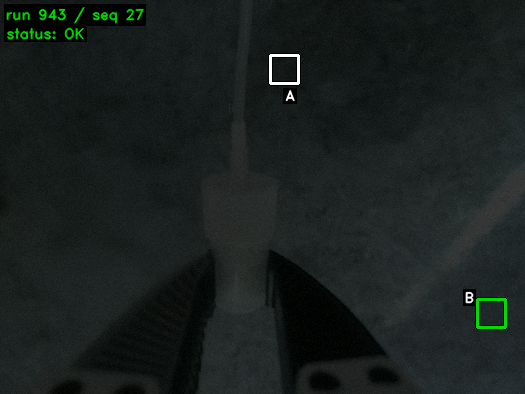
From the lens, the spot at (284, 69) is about 15.3 centimetres away.
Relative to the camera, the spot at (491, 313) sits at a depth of 19.2 centimetres.
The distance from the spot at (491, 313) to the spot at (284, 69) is 16.2 centimetres.
